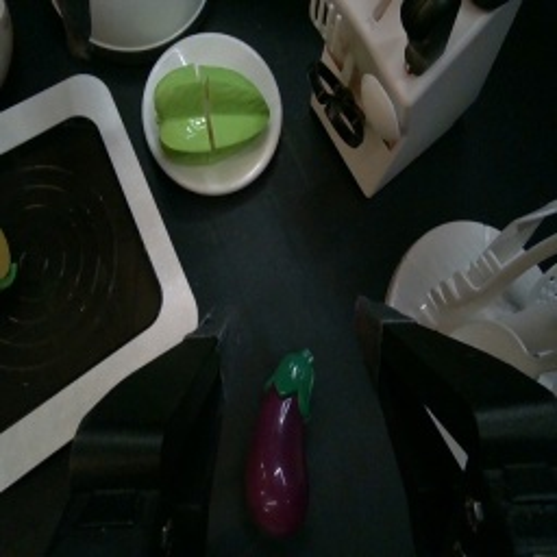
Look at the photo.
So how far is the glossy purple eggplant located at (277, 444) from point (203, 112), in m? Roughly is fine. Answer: Roughly 0.15 metres
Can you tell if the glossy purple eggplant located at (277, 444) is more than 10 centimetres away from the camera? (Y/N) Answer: Y
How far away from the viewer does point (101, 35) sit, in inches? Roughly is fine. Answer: Roughly 10 inches
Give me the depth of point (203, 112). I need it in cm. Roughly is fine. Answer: Roughly 21 centimetres
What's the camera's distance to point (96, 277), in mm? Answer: Roughly 194 millimetres
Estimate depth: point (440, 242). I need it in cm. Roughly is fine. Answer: Roughly 23 centimetres
